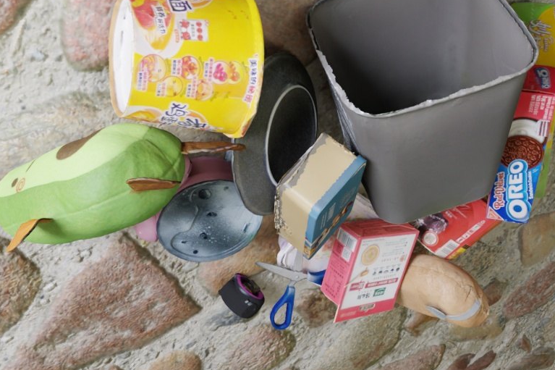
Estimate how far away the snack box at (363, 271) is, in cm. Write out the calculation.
Endpoints: (378, 219), (348, 320)
True size ≈ 14.0 cm
Size in pixels = √((378 - 348)² + (320 - 219)²) = 105 px
Focal length ≈ 660 px
Depth = focal length × true size / size in pixels = 660 × 14.0 / 105 = 88.0 cm
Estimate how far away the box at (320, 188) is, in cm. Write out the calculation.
Endpoints: (352, 152), (279, 236)
True size ≈ 12.1 cm
Size in pixels = √((352 - 279)² + (236 - 152)²) = 111 px
Depth = focal length × true size / size in pixels = 660 × 12.1 / 111 = 71.9 cm
